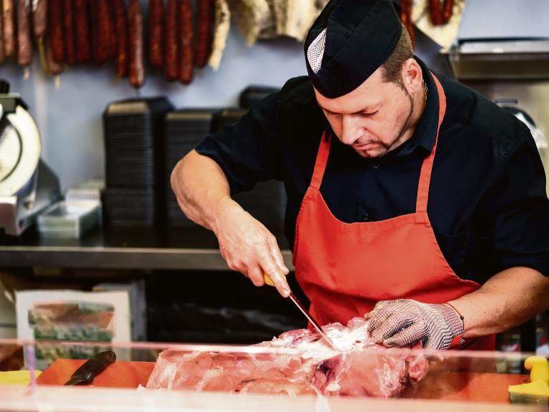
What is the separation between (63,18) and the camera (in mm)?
3925

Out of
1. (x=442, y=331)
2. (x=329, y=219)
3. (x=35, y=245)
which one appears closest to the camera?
(x=442, y=331)

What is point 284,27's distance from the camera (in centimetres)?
376

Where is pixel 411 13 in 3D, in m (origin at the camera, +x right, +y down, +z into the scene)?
(0.65, -0.92, 3.63)

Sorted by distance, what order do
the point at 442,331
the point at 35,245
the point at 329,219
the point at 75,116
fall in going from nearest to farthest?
the point at 442,331 < the point at 329,219 < the point at 35,245 < the point at 75,116

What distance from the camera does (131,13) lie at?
3.87 metres

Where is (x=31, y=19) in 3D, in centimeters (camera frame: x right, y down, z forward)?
(-126, -97, 393)

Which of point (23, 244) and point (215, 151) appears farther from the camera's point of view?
point (23, 244)

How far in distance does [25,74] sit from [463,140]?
2.92 metres

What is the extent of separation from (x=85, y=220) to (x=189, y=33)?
3.52ft

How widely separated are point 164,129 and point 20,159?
2.26 ft

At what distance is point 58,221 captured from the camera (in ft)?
11.6

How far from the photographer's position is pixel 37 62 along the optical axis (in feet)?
13.9

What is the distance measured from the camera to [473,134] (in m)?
2.09

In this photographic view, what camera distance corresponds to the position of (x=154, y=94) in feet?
13.8

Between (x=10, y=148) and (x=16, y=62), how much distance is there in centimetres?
84

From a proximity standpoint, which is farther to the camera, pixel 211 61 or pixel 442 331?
pixel 211 61

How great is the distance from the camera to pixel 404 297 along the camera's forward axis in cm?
207

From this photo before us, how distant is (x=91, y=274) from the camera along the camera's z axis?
3.67 metres

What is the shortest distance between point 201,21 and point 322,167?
1885 millimetres

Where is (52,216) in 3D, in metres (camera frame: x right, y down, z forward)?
(-1.05, 0.05, 3.56)

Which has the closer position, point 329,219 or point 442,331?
point 442,331

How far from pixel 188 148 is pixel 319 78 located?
1.87 m
